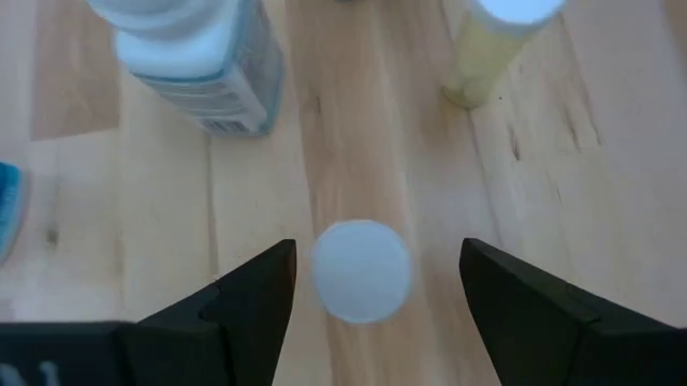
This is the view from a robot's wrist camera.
[request] Claim one: the pale round cap @ (361,255) sits left of the tiny bottle @ (501,21). Claim two: the pale round cap @ (361,255) sits right of the tiny bottle @ (501,21). Which claim is false, the first claim or the second claim?
[reply] the second claim
[request] After rotating the picture half a turn, is the pale round cap @ (361,255) on the left or right of the tiny bottle @ (501,21)?
[reply] right
[request] If the picture were mirrored top-to-bottom, would the pale round cap @ (361,255) then sit nearer the top edge than the tiny bottle @ (501,21)?
[reply] yes
